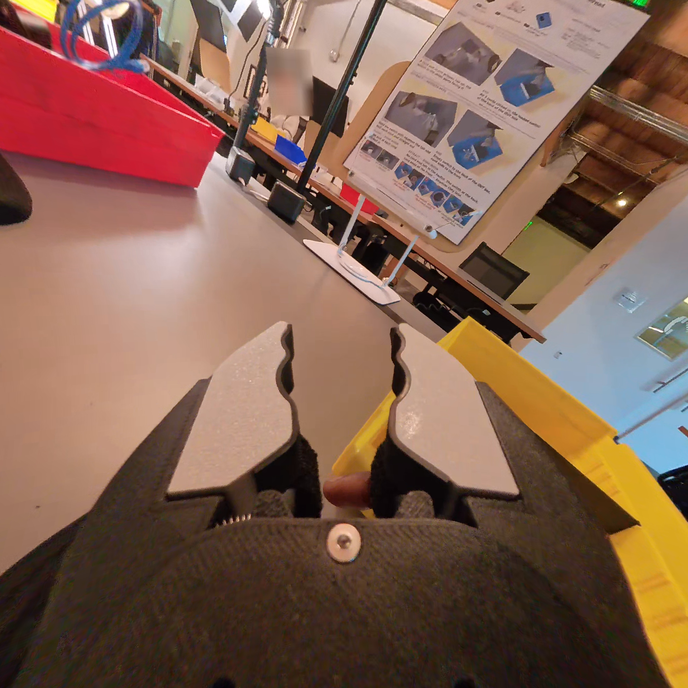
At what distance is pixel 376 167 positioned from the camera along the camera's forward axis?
0.558m

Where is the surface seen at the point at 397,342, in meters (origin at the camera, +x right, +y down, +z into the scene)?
(0.022, -0.001, 0.115)

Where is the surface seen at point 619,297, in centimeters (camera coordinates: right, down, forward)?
(347.1, -58.1, 364.3)

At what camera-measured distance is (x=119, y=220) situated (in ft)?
1.007

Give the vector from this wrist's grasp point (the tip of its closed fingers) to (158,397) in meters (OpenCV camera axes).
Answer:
(-0.115, 0.042, 0.035)

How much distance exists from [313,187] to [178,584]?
231.9 centimetres

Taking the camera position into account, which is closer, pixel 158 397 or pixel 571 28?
pixel 158 397

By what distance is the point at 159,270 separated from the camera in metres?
0.278

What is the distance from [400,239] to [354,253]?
0.545 meters

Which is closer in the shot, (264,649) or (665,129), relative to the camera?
(264,649)

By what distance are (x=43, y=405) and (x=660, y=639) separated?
35.8cm

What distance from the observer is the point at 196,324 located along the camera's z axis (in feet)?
0.812

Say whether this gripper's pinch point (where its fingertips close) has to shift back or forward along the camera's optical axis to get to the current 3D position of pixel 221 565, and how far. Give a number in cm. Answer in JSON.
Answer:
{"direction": "back", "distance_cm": 9.8}

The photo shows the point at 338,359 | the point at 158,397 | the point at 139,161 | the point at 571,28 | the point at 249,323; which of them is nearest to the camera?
the point at 158,397

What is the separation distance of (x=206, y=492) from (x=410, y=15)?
603.1 cm

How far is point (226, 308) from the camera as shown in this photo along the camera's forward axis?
29.0 centimetres

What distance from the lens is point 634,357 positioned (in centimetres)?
366.7

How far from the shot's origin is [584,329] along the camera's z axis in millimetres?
3859

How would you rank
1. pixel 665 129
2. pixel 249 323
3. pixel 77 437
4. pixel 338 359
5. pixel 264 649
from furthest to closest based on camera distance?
pixel 665 129, pixel 338 359, pixel 249 323, pixel 77 437, pixel 264 649

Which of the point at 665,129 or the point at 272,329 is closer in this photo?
the point at 272,329

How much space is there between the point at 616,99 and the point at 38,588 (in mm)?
5061

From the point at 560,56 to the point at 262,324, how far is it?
0.652 metres

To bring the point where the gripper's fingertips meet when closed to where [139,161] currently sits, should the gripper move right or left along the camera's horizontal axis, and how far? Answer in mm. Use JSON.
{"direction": "left", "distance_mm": 279}

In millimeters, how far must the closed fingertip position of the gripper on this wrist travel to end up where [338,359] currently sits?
188

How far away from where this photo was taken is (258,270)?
0.398 meters

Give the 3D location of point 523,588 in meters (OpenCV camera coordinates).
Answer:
(0.028, 0.038, 0.045)

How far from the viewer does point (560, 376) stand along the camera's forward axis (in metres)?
4.074
